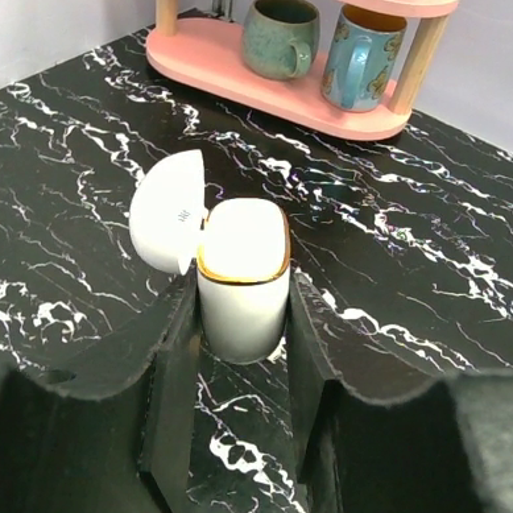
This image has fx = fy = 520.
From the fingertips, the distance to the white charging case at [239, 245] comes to 1.1 in.
